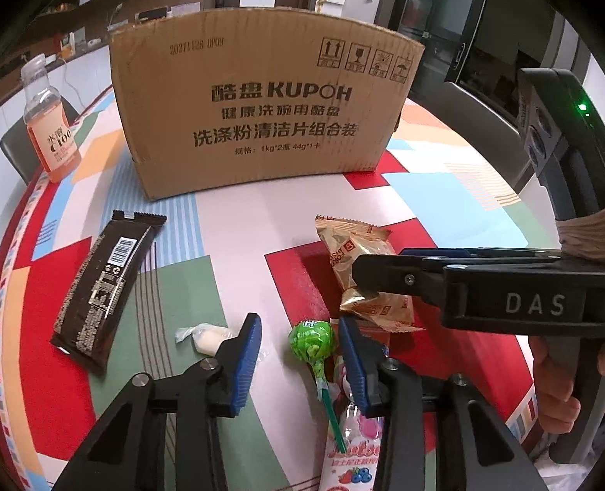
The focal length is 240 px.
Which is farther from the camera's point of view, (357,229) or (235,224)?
(235,224)

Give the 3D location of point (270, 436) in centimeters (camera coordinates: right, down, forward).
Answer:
(-1.7, 10.3, 9.8)

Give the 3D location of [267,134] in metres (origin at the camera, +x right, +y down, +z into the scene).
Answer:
(-0.027, -0.086, 0.168)

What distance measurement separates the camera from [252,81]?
128 millimetres

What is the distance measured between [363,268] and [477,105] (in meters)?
0.72

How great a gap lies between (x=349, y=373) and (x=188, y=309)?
4.12 inches

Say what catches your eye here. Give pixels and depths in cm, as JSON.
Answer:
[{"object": "cardboard box", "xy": [264, 108], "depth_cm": 14.9}]

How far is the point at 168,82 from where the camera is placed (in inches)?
4.16

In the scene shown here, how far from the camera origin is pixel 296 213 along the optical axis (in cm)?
19.4

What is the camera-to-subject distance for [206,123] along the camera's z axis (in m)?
0.14

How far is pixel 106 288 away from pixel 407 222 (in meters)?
0.25

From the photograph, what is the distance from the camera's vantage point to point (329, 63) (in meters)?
0.13

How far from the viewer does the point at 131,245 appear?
137 mm

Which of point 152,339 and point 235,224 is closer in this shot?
point 152,339

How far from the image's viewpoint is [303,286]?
6.14 inches

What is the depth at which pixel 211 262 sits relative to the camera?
0.16 meters

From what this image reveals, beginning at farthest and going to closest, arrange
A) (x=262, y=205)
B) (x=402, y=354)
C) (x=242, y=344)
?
(x=262, y=205) > (x=402, y=354) > (x=242, y=344)

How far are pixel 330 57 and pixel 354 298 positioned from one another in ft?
0.52
